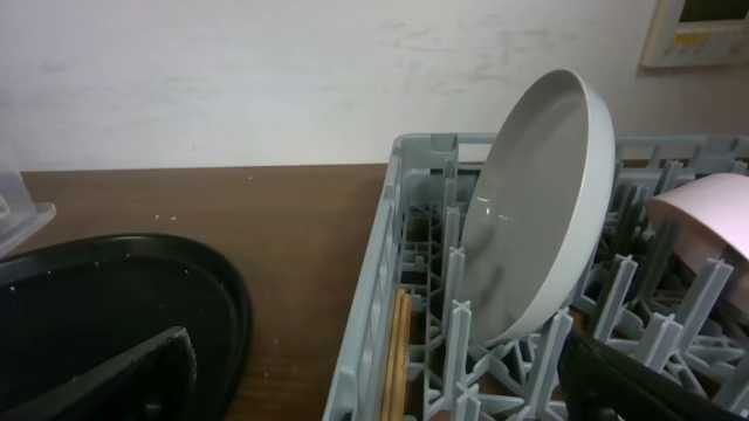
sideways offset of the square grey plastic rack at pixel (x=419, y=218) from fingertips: 55 mm to the right
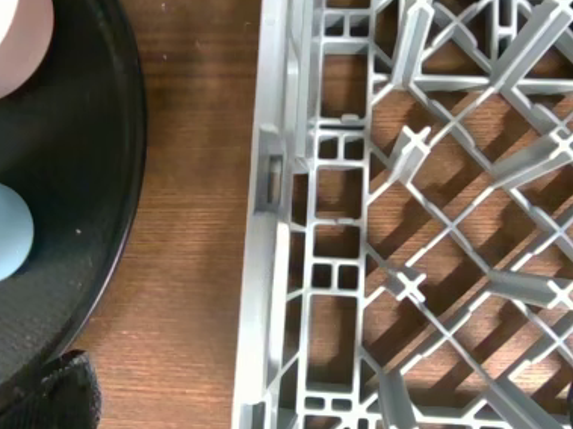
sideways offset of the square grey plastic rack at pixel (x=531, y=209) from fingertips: 103 mm to the right
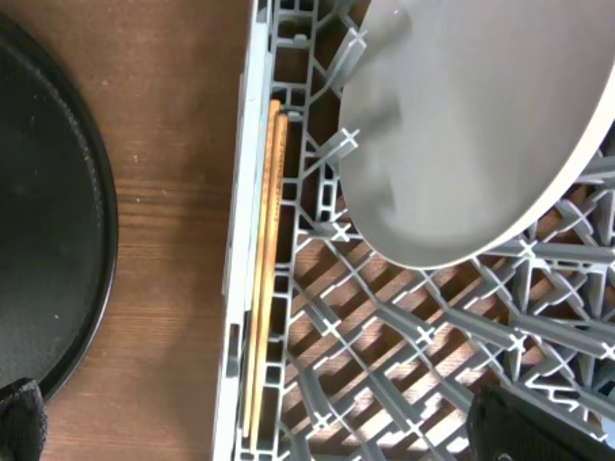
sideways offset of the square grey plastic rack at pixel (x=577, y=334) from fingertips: 200 mm to the right
